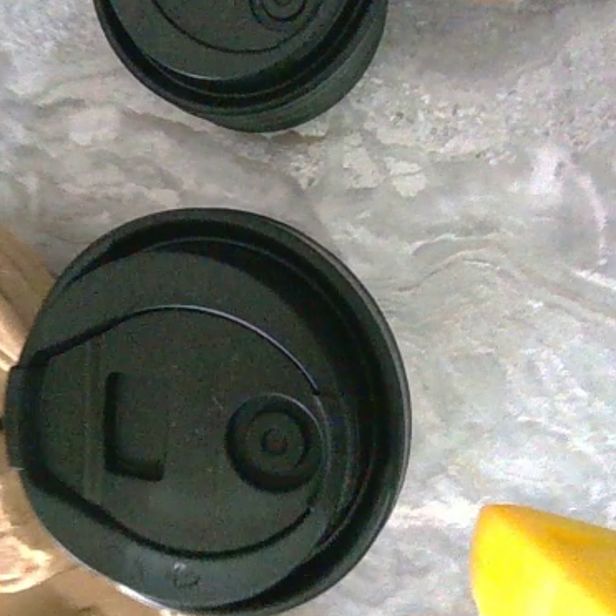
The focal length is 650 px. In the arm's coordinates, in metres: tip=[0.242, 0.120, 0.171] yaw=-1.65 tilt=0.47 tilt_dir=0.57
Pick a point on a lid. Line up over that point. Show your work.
Lid: at (241, 4)
Going straight down, the gripper lands at: (282, 469)
Gap right in the picture: about -0.022 m
Gap up in the picture: about 0.109 m
Picture right, in the arm's axes = (cos(yaw), sin(yaw)) = (cos(-1.65), sin(-1.65)) = (-0.079, -0.997)
Picture up, in the arm's axes = (-sin(yaw), cos(yaw)) = (0.997, -0.079)
Move = gap right * picture right + gap up * picture up = -0.022 * (-0.079, -0.997) + 0.109 * (0.997, -0.079) = (0.110, 0.013) m
New position = tip + move = (0.242, 0.120) + (0.110, 0.013) = (0.352, 0.133) m
Distance to move = sqrt(0.110^2 + 0.013^2) = 0.111 m
Already lined up (within 0.02 m)? 0.111 >= 0.02, so no
